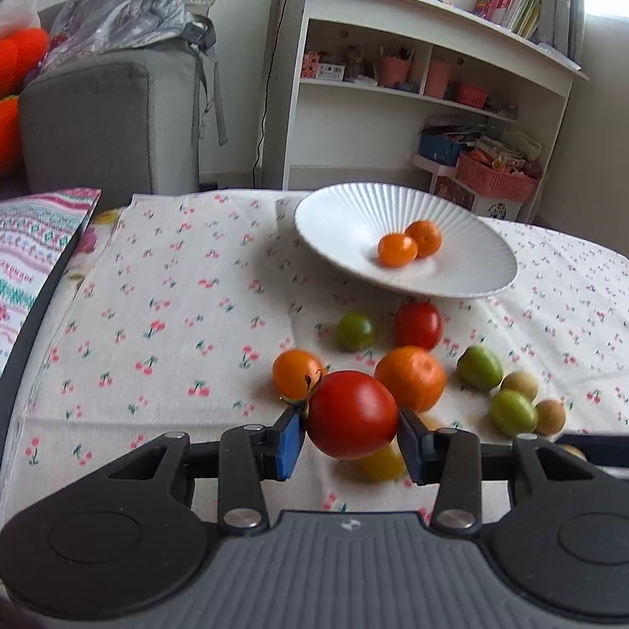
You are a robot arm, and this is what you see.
Which half of the picture would contain the small green fruit at (478,366), left or right, after a flip that keeps the left and right edges where they are? Answer: right
If the large red tomato at (351,410) stays put and the small green fruit at (478,366) is nudged sideways toward it, is the small green fruit at (478,366) nudged right or left? Answer: left
Suppose a laser rangefinder on the camera measures both. Which reflection returns later, the small green fruit at (478,366) or the large red tomato at (351,410)? Answer: the small green fruit
